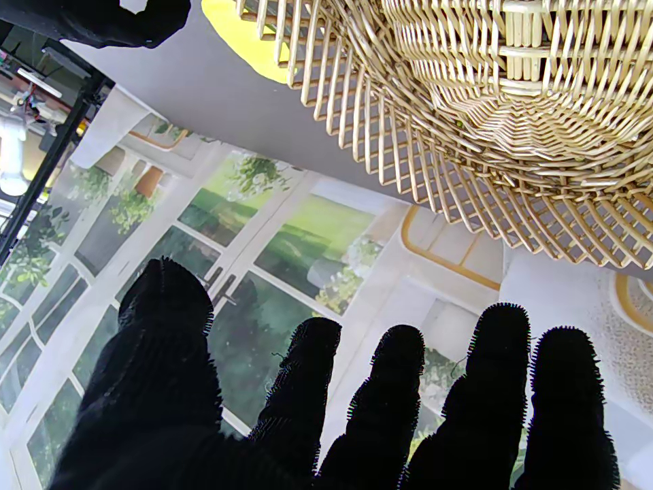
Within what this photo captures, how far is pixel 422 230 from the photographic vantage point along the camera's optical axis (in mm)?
552

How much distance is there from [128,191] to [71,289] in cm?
25.2

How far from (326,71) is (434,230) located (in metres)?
0.364

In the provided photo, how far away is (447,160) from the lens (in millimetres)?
291

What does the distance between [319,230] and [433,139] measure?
369mm

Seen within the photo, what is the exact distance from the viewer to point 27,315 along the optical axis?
0.881 metres

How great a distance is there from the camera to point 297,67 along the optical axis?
219 millimetres

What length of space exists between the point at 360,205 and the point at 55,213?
0.837 m

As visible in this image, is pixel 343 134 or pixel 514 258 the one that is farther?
pixel 514 258

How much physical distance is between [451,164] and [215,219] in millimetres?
569

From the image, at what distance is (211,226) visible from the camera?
75.8 centimetres

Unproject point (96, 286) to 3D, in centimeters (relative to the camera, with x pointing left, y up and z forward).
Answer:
(49.3, -8.9, 82.4)

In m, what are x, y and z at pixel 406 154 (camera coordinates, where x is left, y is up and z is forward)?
(-0.062, 0.069, 0.285)

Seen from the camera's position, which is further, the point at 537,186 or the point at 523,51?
the point at 537,186

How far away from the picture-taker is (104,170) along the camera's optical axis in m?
0.976

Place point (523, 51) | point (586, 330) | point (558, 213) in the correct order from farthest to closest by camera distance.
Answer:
point (586, 330)
point (558, 213)
point (523, 51)

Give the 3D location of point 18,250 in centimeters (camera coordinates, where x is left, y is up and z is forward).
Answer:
(79.2, -1.4, 99.9)

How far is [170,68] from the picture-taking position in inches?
23.69

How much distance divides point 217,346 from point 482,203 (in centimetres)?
51.0

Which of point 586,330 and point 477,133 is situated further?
point 586,330

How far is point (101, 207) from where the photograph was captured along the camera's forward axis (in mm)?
925

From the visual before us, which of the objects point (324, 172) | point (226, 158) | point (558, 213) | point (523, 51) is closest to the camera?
point (523, 51)

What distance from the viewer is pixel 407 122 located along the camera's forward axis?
0.896ft
